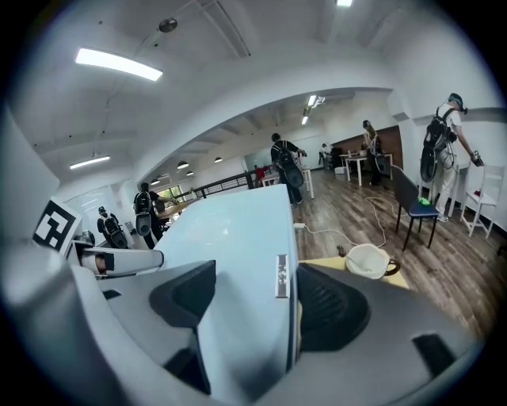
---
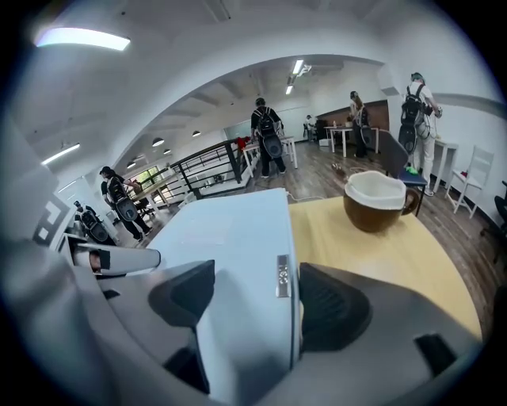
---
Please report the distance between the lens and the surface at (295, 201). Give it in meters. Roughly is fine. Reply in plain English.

That's 1.6m.

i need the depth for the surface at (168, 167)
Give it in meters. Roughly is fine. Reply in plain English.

Looks like 2.1m.

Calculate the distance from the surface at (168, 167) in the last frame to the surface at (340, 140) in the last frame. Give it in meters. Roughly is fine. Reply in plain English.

Roughly 5.1m in a straight line.

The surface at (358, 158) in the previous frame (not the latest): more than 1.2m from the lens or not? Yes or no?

Yes

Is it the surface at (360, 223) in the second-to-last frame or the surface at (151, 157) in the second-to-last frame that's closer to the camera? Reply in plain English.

Pretty sure it's the surface at (360, 223) in the second-to-last frame.

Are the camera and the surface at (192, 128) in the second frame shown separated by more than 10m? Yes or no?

No

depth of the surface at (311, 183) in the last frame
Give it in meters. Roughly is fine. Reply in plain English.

Around 1.9m.

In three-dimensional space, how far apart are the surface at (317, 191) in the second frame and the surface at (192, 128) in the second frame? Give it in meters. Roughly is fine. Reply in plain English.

6.3m or so.

